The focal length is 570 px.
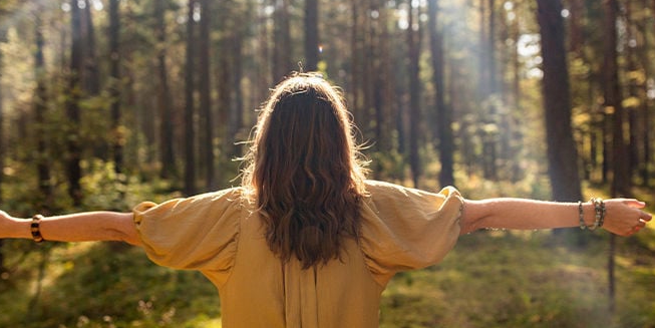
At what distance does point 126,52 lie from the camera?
98.6 ft

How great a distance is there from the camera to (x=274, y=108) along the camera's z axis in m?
2.55

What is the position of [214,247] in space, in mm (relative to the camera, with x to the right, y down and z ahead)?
(-517, 380, 2569)

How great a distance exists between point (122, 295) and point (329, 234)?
27.1 feet

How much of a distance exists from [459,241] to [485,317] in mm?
5982

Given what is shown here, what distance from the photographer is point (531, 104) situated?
1185 inches

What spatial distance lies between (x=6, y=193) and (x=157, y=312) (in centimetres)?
302

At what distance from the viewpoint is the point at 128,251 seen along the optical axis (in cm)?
1223

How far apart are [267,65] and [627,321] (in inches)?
1233

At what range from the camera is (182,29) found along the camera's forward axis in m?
31.2

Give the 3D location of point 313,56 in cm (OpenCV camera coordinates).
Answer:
(-29, -222, 1177)

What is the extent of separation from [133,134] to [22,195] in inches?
924

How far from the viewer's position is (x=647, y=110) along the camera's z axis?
93.8 feet

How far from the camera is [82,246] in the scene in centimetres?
1373

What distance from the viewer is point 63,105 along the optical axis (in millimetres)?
10322

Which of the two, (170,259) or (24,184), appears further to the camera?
(24,184)

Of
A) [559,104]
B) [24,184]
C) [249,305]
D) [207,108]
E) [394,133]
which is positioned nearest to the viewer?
[249,305]

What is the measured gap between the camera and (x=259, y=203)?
2541mm

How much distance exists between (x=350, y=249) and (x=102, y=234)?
1.17 meters

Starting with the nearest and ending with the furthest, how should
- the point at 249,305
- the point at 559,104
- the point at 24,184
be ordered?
the point at 249,305 → the point at 24,184 → the point at 559,104

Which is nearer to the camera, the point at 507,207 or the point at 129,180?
the point at 507,207

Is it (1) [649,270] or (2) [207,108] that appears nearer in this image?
(1) [649,270]

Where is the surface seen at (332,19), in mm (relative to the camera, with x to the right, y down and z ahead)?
(323, -9533, 37725)
